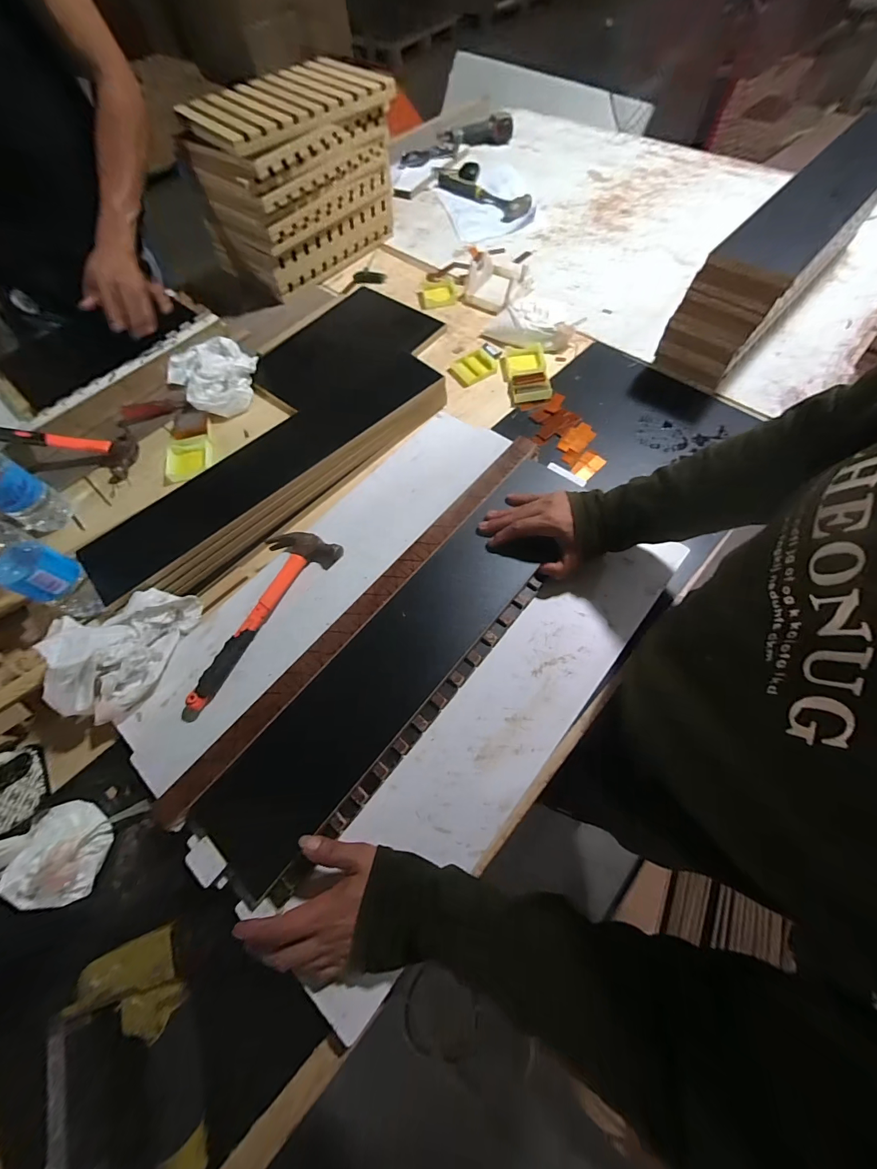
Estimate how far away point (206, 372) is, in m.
0.69
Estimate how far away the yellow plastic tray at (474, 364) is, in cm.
71.8
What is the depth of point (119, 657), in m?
0.42
